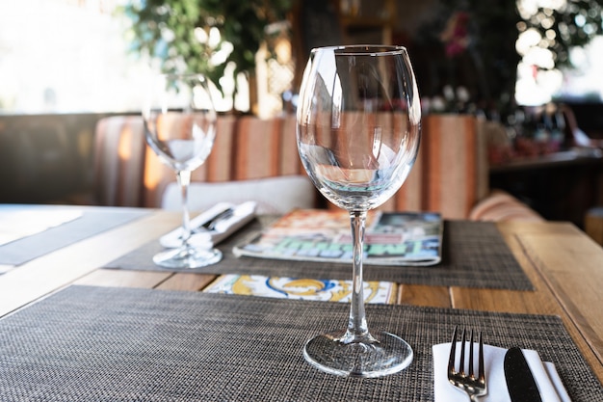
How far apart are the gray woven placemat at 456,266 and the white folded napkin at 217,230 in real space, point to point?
About 29.7 cm

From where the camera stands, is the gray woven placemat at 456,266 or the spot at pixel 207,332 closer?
The spot at pixel 207,332

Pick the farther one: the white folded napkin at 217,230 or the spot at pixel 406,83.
The white folded napkin at 217,230

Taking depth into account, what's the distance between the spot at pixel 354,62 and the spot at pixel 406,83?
About 4.7 cm

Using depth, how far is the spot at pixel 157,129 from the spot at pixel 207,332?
About 30.1 cm

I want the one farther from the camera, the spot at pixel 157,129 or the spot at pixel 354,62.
The spot at pixel 157,129

